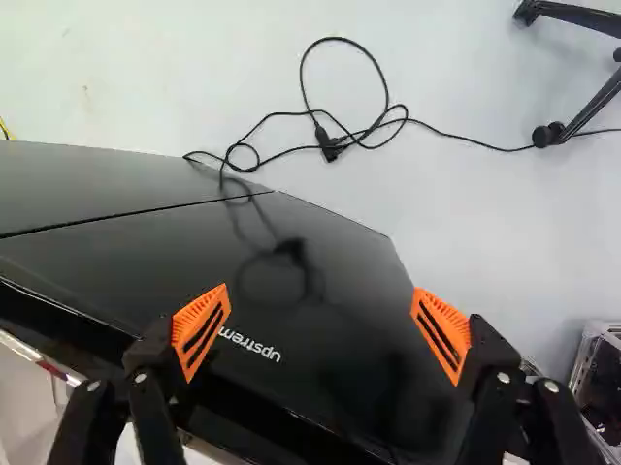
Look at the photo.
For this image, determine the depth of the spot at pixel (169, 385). Estimated at 11.2 cm.
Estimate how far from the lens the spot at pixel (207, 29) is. Approximately 80.4 cm.
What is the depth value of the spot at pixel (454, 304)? About 91.0 cm.
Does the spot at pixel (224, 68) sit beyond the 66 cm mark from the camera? Yes.
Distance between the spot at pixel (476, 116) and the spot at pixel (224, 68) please I'd say 89.6 cm.
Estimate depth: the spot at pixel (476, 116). Roughly 75.1 cm.
